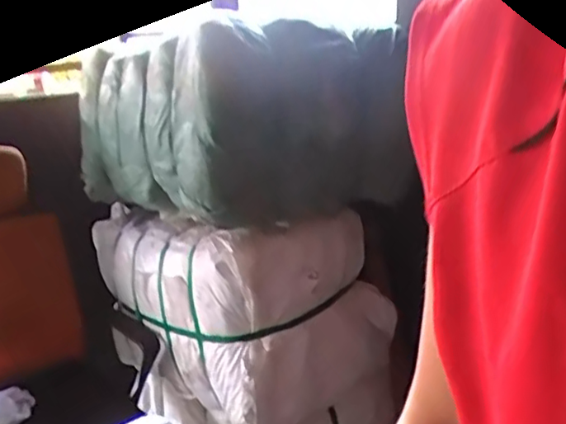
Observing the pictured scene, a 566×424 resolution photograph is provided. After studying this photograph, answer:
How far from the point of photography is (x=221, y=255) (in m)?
1.321

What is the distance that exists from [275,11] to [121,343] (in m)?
1.165

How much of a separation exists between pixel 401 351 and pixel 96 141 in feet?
3.367

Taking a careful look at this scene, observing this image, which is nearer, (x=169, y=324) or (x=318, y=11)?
(x=318, y=11)

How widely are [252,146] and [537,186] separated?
101.7 cm

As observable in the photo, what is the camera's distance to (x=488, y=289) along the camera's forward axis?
286 millimetres

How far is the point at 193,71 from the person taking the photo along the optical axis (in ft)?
3.951

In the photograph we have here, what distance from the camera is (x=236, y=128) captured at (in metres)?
1.212

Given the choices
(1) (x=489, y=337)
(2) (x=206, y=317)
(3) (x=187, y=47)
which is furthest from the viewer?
(2) (x=206, y=317)

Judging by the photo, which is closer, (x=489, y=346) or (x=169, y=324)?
(x=489, y=346)

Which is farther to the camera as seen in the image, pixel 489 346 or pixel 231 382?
pixel 231 382

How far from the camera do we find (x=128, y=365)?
1987 millimetres

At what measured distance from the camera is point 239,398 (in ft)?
4.554

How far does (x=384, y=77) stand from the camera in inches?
55.93

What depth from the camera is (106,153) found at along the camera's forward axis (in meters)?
1.638

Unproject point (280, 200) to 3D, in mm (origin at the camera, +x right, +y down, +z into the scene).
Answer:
(-6, -26, 1330)

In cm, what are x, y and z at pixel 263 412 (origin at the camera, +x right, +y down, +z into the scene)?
(-4.5, 46.3, 140.2)

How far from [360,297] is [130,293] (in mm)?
641

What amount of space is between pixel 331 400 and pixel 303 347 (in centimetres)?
17.4

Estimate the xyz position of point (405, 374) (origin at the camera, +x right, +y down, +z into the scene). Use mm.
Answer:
(345, 459, 1706)

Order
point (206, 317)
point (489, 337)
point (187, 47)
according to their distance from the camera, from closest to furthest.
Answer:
point (489, 337)
point (187, 47)
point (206, 317)

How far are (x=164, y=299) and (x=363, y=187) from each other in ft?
1.858

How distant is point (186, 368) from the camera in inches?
58.95
